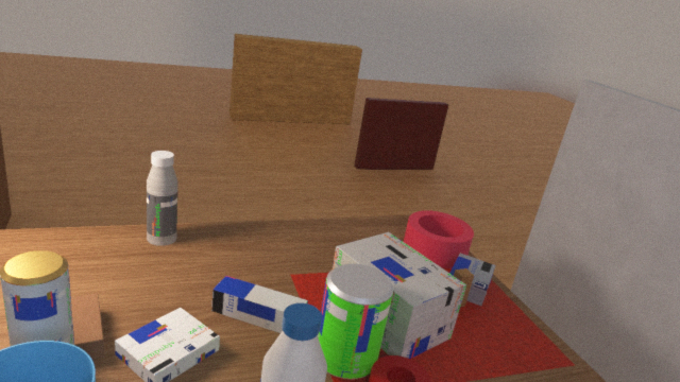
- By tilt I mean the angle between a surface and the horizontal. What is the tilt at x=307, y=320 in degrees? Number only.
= 1
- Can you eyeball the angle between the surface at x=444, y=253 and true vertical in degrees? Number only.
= 0
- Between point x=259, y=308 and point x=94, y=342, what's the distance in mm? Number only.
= 181
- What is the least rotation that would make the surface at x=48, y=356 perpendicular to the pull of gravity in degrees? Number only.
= 90
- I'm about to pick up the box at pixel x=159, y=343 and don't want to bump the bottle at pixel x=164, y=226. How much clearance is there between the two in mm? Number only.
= 177
